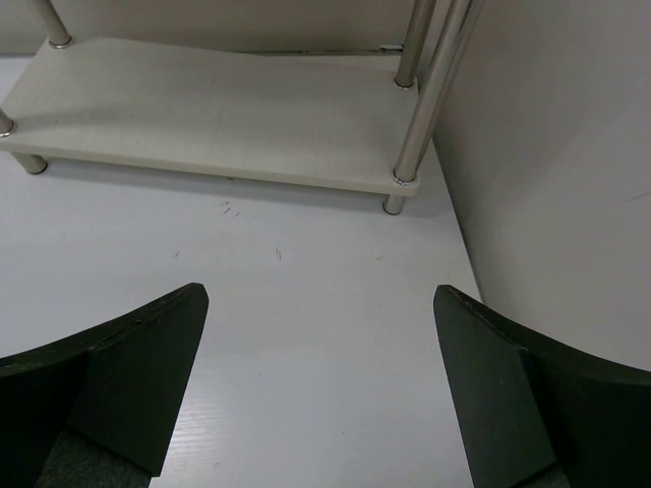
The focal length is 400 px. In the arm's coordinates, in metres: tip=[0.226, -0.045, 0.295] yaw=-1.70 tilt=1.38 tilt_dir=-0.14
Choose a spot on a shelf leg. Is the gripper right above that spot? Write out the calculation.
Shelf leg: pixel (462, 17)
Spot straight below the gripper: (311, 399)
Gap right in the picture ≈ 0.096 m
Gap up in the picture ≈ 0.220 m
Picture right, in the arm's axes = (cos(yaw), sin(yaw)) = (cos(-1.70), sin(-1.70)) = (-0.129, -0.992)
Picture up, in the arm's axes = (-sin(yaw), cos(yaw)) = (0.992, -0.129)
Move = gap right × picture right + gap up × picture up = 0.096 × (-0.129, -0.992) + 0.220 × (0.992, -0.129) = (0.206, -0.124) m
Target = tip + move = (0.226, -0.045) + (0.206, -0.124) = (0.432, -0.169) m
Distance to move = √(0.206² + (-0.124)²) = 0.240 m
Lined up (within 0.02 m)? 0.240 ≥ 0.02, so no
